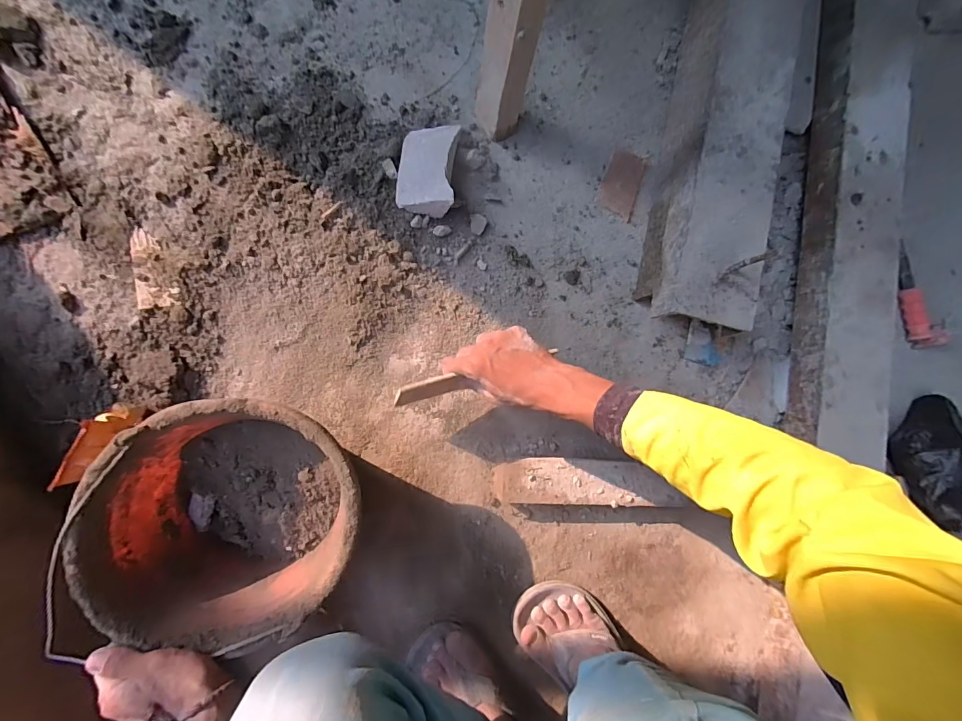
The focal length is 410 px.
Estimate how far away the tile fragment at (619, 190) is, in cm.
65.3
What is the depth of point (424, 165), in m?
0.540
